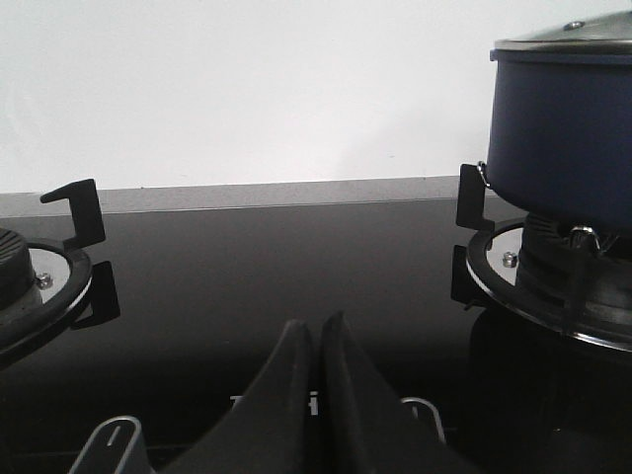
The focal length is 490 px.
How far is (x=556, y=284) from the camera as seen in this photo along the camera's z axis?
0.29 meters

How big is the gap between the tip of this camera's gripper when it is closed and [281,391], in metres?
0.03

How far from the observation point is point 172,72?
515 mm

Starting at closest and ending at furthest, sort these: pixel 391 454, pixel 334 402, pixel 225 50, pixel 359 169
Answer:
pixel 391 454
pixel 334 402
pixel 225 50
pixel 359 169

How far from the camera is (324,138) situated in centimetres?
54.7

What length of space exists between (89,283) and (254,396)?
0.29 m

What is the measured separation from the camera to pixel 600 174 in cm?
23.1

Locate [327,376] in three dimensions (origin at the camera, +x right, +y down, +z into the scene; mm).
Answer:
(2, 30, 93)

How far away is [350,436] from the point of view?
7.1 cm

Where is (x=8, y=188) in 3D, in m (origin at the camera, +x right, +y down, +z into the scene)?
(-0.347, -0.033, 0.554)

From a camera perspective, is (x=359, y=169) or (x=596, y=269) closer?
(x=596, y=269)

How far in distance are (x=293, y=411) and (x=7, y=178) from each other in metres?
0.59

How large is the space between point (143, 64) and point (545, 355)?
17.95 inches

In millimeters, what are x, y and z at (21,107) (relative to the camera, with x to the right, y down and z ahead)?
(-313, -117, 521)

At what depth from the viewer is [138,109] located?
52.7 centimetres

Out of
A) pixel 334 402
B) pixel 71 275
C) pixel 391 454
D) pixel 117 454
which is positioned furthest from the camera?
pixel 71 275

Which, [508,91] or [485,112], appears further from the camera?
[485,112]

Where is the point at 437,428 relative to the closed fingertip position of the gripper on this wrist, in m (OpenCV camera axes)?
(0.044, 0.042, 0.059)

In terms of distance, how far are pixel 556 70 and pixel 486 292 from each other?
145 millimetres

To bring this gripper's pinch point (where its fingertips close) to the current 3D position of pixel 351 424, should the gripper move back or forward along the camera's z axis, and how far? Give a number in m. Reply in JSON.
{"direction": "back", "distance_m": 0.042}

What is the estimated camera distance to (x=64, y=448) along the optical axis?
21.0cm

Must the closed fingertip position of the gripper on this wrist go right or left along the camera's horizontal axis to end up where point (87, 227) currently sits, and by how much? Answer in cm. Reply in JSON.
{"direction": "left", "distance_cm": 17.0}

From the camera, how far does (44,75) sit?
20.11 inches

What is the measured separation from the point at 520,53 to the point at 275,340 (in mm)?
204

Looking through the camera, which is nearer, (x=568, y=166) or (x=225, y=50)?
(x=568, y=166)

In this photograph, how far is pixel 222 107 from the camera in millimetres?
530
